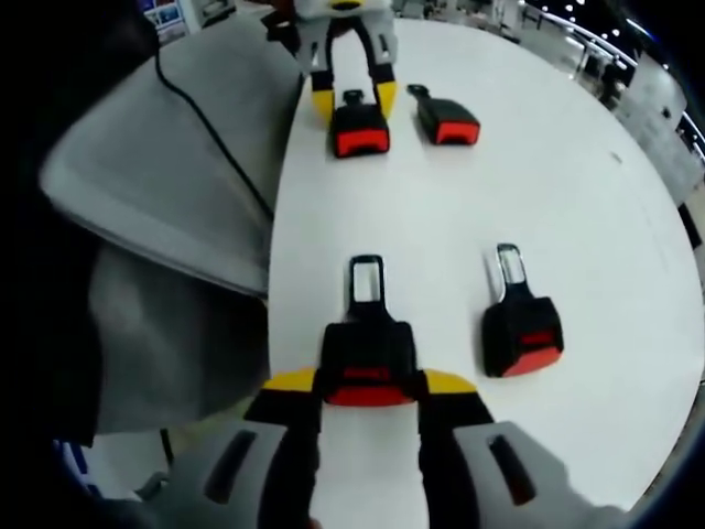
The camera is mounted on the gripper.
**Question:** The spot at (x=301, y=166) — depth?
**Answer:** about 0.197 meters

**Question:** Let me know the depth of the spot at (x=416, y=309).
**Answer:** about 0.141 meters

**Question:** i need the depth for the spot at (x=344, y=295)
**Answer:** about 0.148 meters

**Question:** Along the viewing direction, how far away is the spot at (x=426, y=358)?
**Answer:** about 0.129 meters

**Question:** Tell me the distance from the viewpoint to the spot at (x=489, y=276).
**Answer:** about 0.144 meters

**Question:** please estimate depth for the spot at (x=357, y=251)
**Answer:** about 0.159 meters

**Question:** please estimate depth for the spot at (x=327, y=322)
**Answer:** about 0.143 meters

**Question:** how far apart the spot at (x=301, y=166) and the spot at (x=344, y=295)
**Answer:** about 0.130 meters

